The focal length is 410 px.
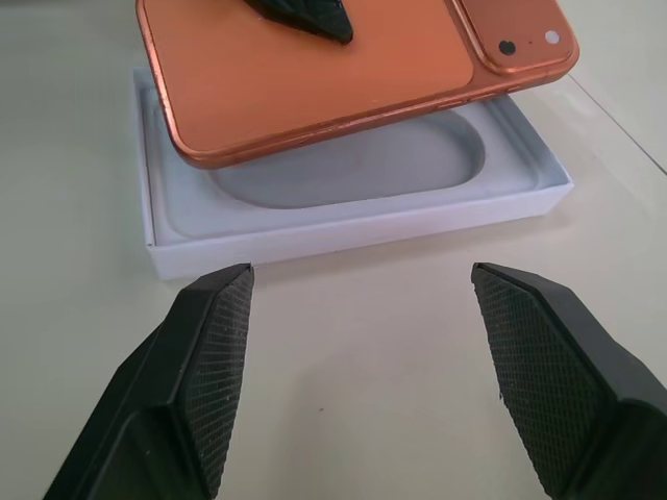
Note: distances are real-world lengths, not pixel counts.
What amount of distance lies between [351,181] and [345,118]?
1.61 inches

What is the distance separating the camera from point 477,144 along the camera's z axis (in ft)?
0.70

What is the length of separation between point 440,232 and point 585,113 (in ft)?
0.51

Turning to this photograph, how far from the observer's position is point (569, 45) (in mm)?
172

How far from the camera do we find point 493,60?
0.545 feet

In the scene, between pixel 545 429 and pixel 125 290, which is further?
pixel 125 290

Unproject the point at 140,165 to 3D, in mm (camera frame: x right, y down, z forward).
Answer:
(-74, -33, 161)

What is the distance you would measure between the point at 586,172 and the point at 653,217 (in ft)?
0.13

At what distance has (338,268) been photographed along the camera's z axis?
16.0 cm

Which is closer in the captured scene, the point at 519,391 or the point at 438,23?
the point at 519,391

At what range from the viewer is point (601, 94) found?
0.27 meters

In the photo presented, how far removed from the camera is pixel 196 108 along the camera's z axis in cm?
14.1

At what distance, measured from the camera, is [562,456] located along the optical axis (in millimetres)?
65

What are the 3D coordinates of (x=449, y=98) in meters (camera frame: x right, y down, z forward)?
(0.048, -0.059, 0.161)

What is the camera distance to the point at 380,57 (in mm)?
159

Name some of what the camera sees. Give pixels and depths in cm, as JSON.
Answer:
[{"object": "box", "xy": [344, 223], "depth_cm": 15.9}, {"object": "phone", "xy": [312, 74], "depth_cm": 15.1}]

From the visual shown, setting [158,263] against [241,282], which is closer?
[241,282]
